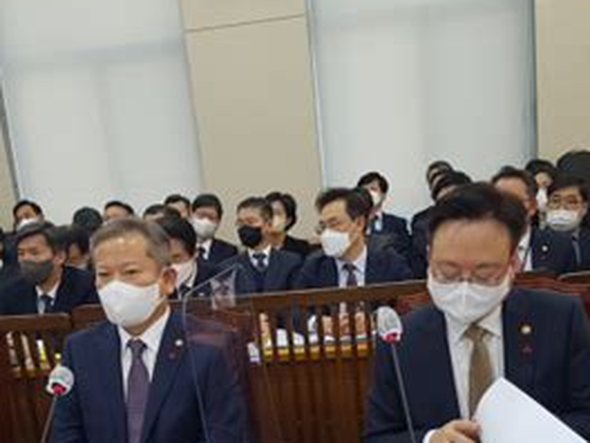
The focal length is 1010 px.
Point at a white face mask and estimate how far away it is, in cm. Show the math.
Pixel: (468, 298)
Edge pixels: (432, 298), (506, 296)
Span in the image = √((506 − 432)² + (298 − 296)²) = 74 px
Physical span ≈ 14.4 cm
Distance from the camera = focal length × physical span ÷ span in the image = 1010 × 14.4 ÷ 74 = 196.5 cm
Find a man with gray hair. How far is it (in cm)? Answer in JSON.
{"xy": [148, 374], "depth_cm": 222.2}
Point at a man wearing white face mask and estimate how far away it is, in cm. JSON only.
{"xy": [481, 343], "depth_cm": 208.9}
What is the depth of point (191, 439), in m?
2.168
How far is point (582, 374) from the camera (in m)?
2.066
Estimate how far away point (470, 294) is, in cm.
195.9
